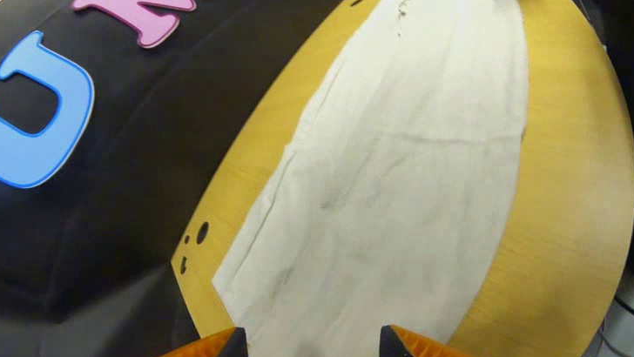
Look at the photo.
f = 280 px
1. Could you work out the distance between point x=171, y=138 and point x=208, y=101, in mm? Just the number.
137
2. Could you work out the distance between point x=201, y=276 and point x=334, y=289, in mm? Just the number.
344
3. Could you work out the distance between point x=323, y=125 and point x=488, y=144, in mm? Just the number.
245
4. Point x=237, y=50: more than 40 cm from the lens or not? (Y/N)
Y
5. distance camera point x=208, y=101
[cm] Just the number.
61.6
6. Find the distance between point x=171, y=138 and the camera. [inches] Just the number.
22.5
